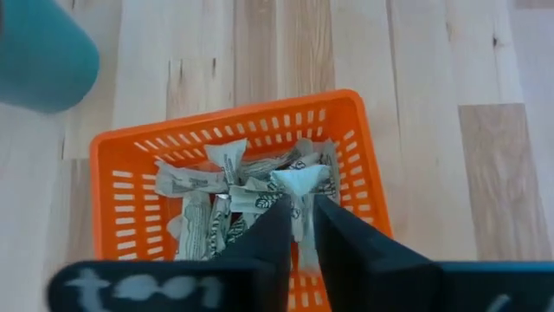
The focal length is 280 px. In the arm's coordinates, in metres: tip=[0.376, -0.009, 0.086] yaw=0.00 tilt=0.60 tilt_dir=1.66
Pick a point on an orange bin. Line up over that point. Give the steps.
Orange bin: pixel (234, 130)
Spot straight below the gripper: (302, 218)
Gap right in the picture ≈ -0.039 m
Gap up in the picture ≈ 0.049 m
Picture right, in the arm's axes = (cos(yaw), sin(yaw)) = (cos(0.00), sin(0.00)) = (1.000, 0.000)
Picture up, in the arm's axes = (-sin(yaw), cos(yaw)) = (0.000, 1.000)
Move = gap right × picture right + gap up × picture up = -0.039 × (1.000, 0.000) + 0.049 × (0.000, 1.000) = (-0.039, 0.049) m
New position = tip + move = (0.376, -0.009) + (-0.039, 0.049) = (0.337, 0.040) m
Distance to move = √((-0.039)² + 0.049²) = 0.063 m
Already lined up (within 0.02 m)? 0.063 ≥ 0.02, so no
